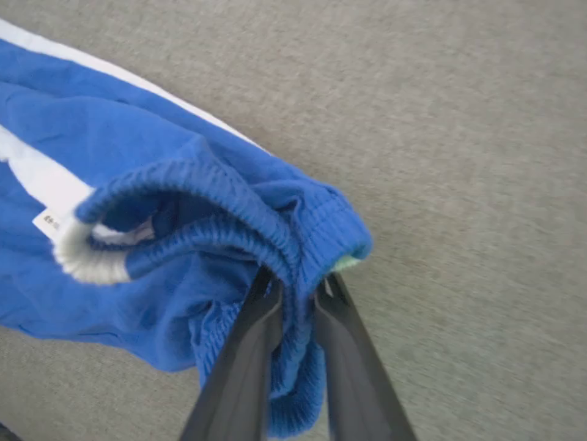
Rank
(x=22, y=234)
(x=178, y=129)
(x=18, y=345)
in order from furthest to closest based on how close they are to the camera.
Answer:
(x=18, y=345) > (x=22, y=234) > (x=178, y=129)

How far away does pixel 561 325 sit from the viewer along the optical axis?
0.133m

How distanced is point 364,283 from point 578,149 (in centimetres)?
12.6

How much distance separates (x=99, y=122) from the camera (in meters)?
0.129

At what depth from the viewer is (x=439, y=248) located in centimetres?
14.0

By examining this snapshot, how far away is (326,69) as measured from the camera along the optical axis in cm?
15.5

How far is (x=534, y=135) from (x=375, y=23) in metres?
0.100

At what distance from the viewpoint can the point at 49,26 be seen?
173 mm

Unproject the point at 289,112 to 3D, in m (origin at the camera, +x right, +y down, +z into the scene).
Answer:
(-0.002, -0.055, 0.153)

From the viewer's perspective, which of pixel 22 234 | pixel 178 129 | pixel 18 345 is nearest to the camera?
pixel 178 129

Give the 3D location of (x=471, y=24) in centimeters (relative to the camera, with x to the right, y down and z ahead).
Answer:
(9.6, -10.5, 15.5)

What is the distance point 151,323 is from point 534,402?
17.8 cm

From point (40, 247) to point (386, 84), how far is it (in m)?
0.188

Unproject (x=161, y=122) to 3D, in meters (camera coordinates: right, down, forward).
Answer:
(-0.055, -0.041, 0.125)

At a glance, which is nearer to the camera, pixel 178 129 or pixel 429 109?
pixel 178 129

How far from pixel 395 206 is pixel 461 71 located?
79mm

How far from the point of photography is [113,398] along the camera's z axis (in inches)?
6.10

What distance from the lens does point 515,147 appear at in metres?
0.142

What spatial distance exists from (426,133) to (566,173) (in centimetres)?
7.0

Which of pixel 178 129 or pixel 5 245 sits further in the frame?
pixel 5 245

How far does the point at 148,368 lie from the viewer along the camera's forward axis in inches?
6.05

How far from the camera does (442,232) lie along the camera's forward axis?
141 millimetres

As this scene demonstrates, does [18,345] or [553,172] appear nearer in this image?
[553,172]
